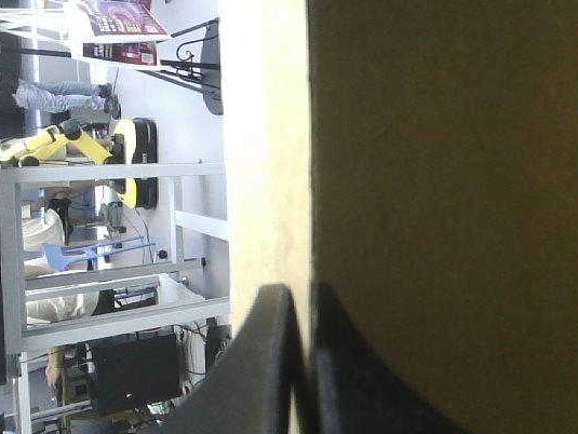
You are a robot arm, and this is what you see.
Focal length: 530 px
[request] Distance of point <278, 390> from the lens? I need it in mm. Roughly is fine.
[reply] 80mm
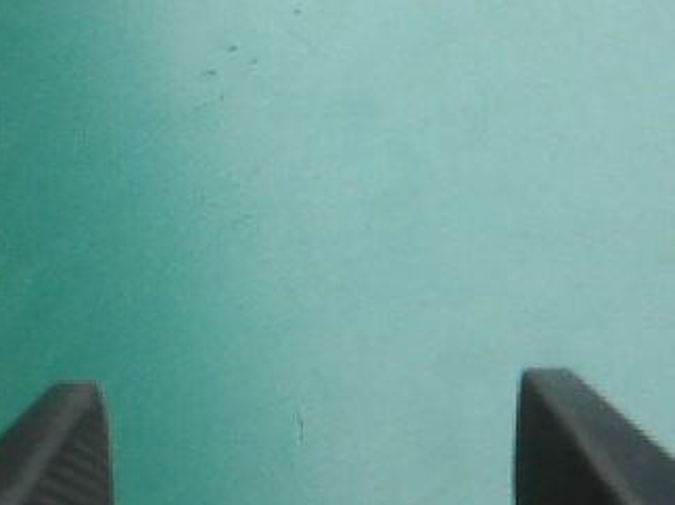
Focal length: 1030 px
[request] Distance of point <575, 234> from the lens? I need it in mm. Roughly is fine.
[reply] 341mm
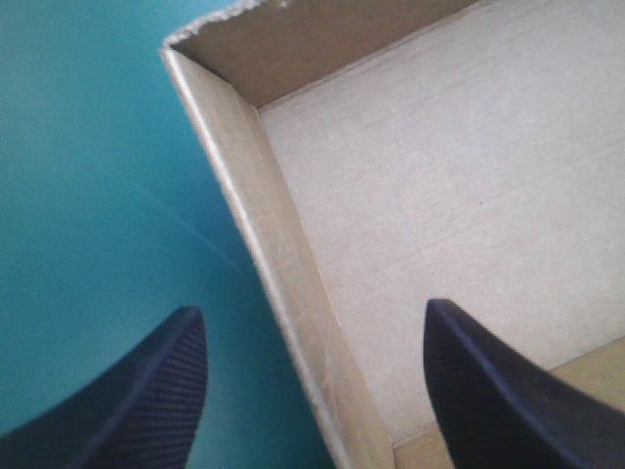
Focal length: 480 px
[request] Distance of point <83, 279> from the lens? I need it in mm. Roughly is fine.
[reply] 254mm
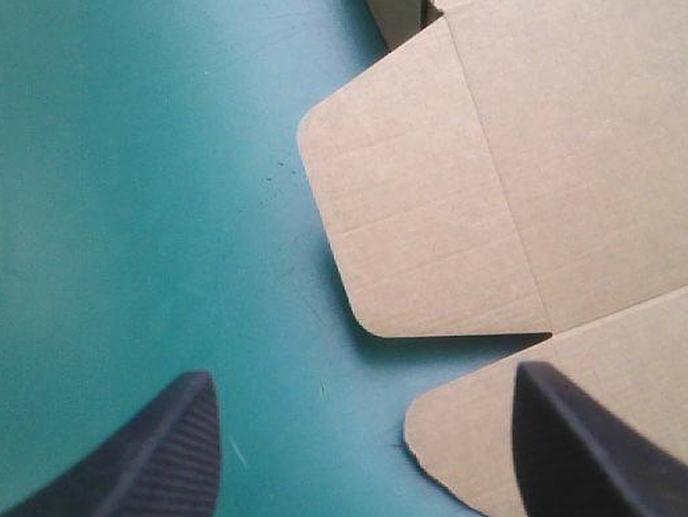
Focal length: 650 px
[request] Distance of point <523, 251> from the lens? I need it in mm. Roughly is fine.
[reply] 347mm
